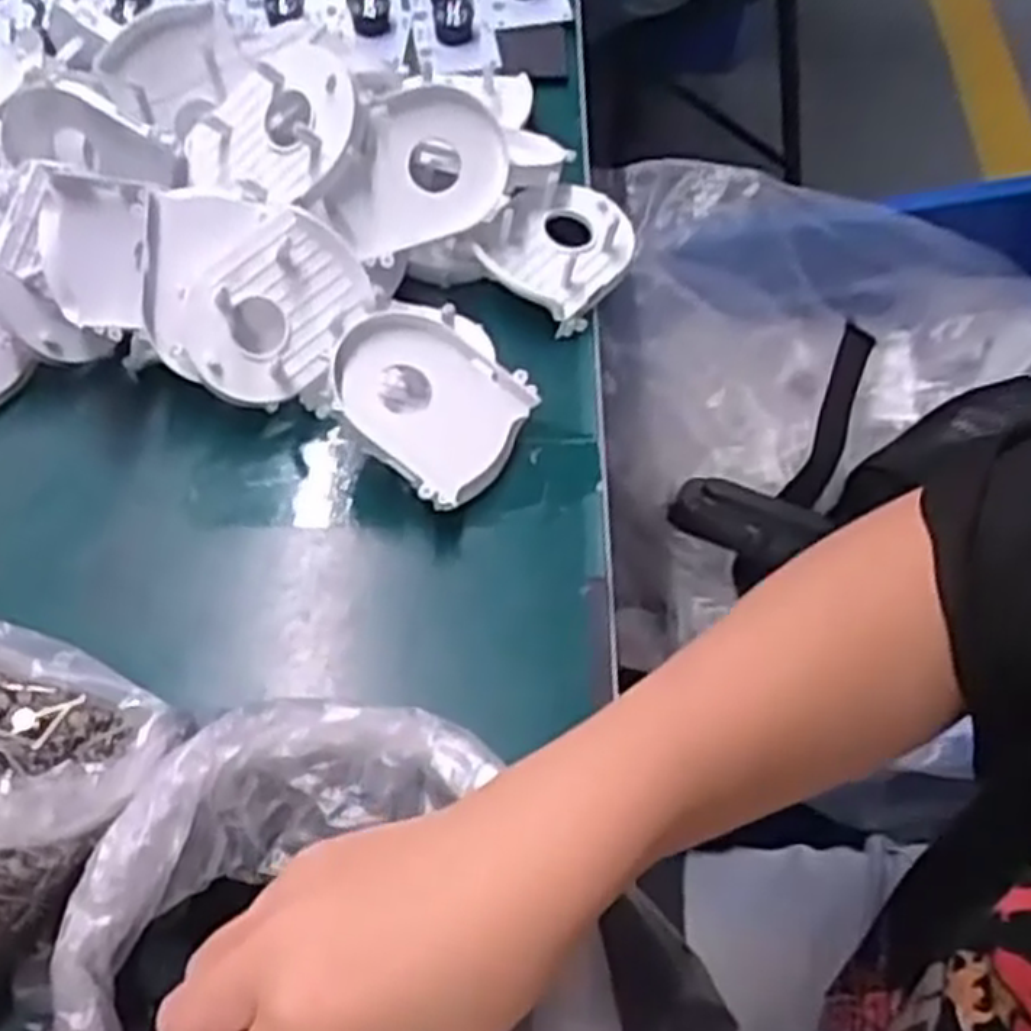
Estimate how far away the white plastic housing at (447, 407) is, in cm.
46.1
